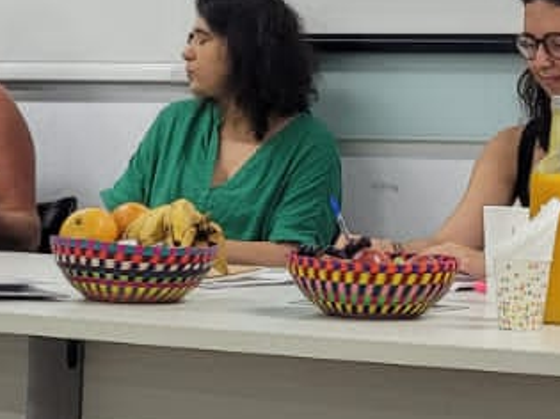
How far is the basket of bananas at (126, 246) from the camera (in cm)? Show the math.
Edge pixels: (52, 254), (221, 250)
Actual span ≈ 18.1 cm
Apparent span = √((221 − 52)² + (254 − 250)²) = 169 px
Focal length ≈ 1950 px
Distance = focal length × actual span / apparent span = 1950 × 18.1 / 169 = 208.8 cm
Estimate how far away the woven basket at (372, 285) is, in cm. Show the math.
Edge pixels: (289, 276), (456, 276)
Actual span ≈ 16.6 cm
Apparent span = 456 − 289 = 167 px
Distance = focal length × actual span / apparent span = 1950 × 16.6 / 167 = 193.8 cm
